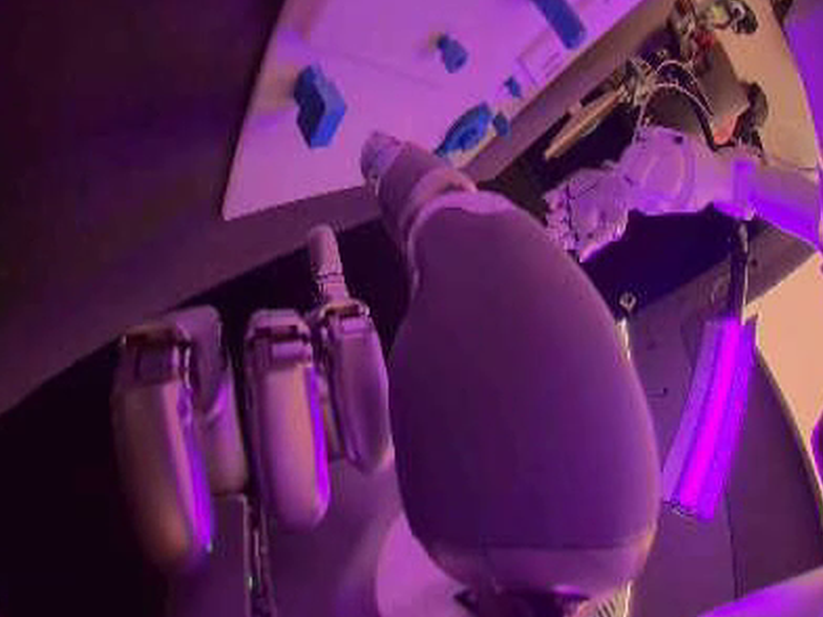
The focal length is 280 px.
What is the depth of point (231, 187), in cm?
14.5
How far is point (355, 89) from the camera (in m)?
0.146
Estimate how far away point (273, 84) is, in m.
0.108
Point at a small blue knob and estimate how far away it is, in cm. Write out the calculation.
Location: (322, 105)
Edge pixels: (300, 72), (333, 138)
Apparent span = √((333 - 300)² + (138 - 72)²) = 74 px
True span ≈ 3.1 cm
Depth = focal length · true span / apparent span = 280 · 3.1 / 74 = 11.7 cm
